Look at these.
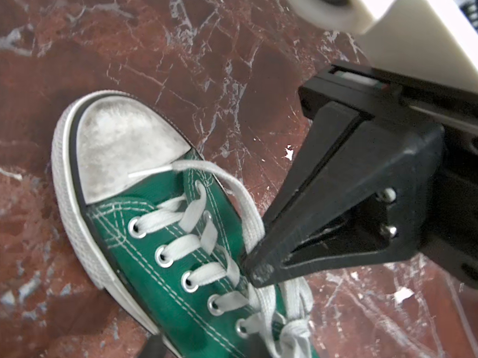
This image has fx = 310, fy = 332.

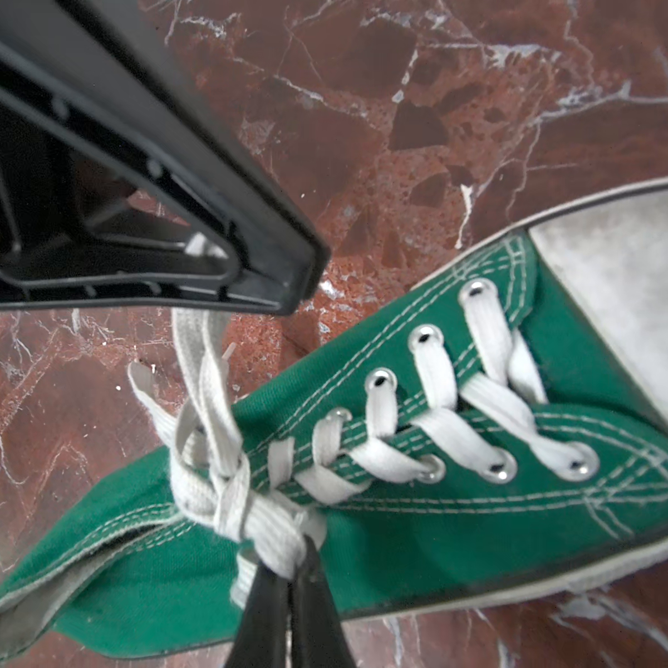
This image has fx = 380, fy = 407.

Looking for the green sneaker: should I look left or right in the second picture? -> right
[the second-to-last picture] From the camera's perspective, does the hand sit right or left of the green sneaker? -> right
